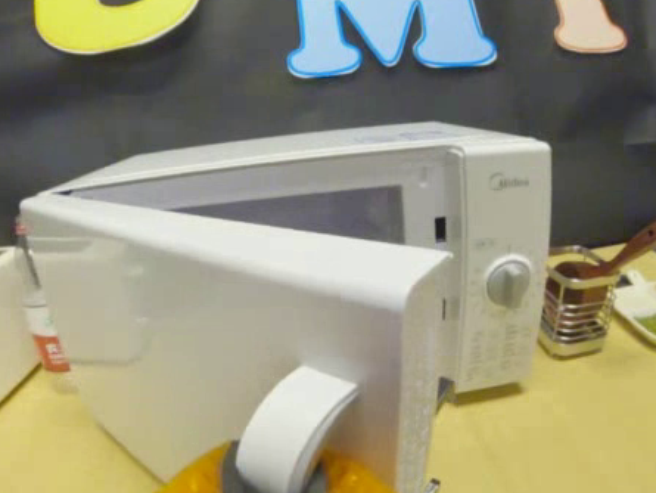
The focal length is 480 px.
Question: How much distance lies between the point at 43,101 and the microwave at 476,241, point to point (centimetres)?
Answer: I get 69.2 centimetres.

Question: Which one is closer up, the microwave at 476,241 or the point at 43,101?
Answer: The microwave at 476,241 is closer to the camera.

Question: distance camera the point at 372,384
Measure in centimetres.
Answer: It's roughly 12.6 centimetres from the lens.

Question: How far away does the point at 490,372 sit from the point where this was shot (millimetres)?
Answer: Roughly 432 millimetres from the viewpoint.

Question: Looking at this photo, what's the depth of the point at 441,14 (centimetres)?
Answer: Its depth is about 70.6 centimetres.

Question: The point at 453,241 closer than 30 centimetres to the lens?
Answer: no

